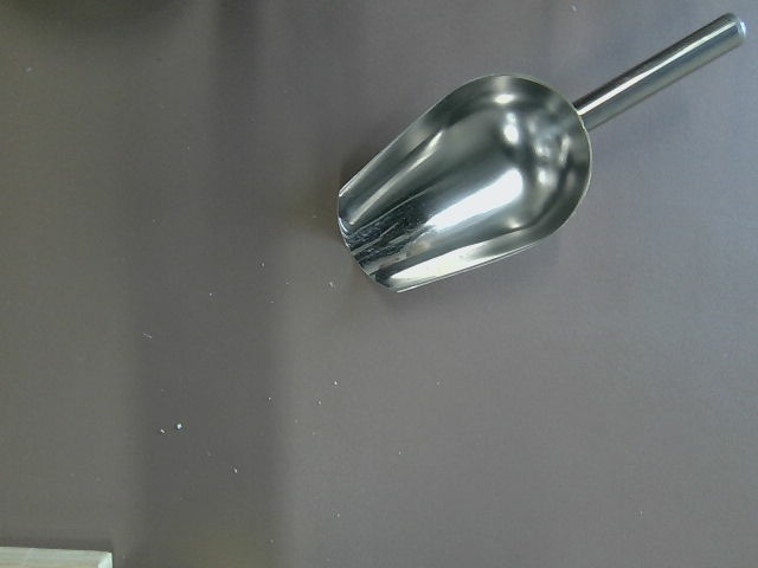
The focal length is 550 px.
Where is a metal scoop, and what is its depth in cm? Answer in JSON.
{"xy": [475, 178], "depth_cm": 31.6}
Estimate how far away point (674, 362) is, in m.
0.353
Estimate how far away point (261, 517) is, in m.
0.352
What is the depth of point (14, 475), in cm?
34.5
